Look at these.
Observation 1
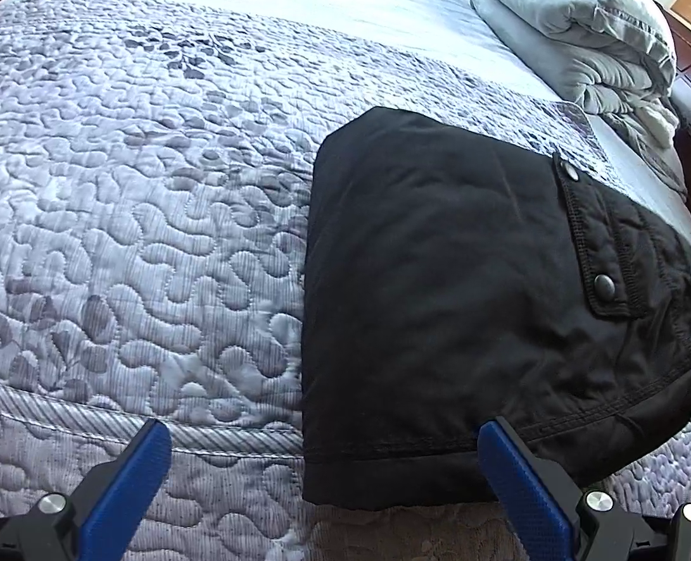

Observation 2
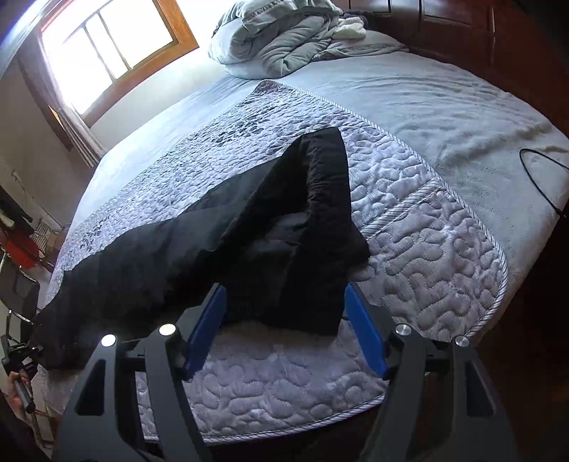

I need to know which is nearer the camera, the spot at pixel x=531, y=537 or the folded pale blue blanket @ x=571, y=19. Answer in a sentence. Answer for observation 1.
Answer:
The spot at pixel x=531, y=537 is nearer.
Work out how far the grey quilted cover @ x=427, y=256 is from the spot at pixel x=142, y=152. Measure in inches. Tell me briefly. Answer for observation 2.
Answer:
Straight line: 42.0 in.
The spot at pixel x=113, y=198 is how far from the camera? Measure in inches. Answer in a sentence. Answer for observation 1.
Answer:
The spot at pixel x=113, y=198 sits about 8.7 in away.
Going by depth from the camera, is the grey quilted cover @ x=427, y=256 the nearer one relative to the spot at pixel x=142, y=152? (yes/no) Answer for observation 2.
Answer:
yes
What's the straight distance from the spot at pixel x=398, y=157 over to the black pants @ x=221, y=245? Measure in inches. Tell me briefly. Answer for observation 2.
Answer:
Around 9.8 in.
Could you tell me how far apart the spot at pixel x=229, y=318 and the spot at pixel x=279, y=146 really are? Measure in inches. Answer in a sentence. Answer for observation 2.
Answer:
I get 11.2 in.
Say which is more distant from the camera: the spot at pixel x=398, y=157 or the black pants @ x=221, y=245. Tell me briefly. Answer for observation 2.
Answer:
The spot at pixel x=398, y=157, I'd say.
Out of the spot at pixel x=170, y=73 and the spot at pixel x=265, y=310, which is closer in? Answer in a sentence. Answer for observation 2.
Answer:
The spot at pixel x=265, y=310 sits closer.
